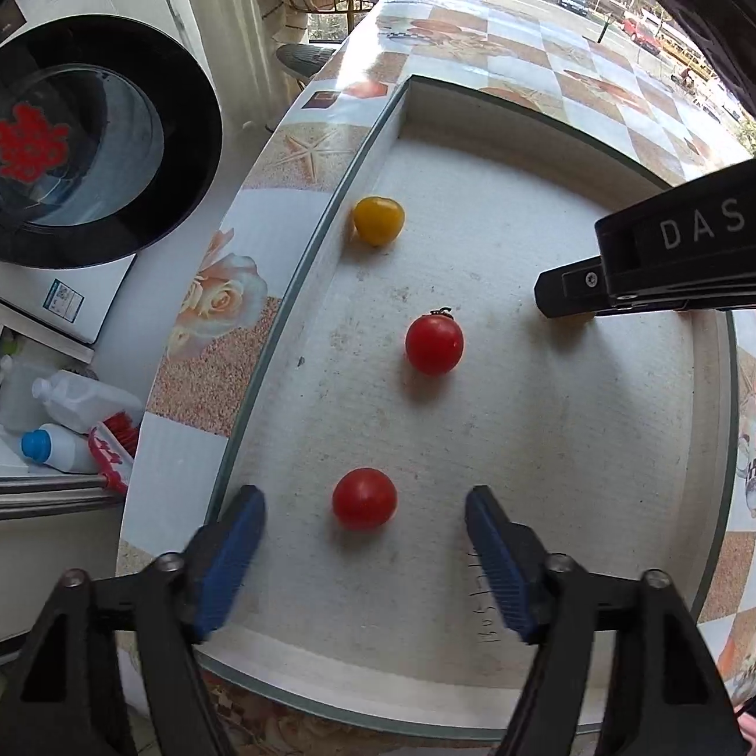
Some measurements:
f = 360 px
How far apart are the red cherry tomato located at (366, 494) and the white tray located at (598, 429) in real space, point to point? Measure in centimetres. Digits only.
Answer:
10
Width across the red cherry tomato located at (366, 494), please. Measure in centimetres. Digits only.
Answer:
2
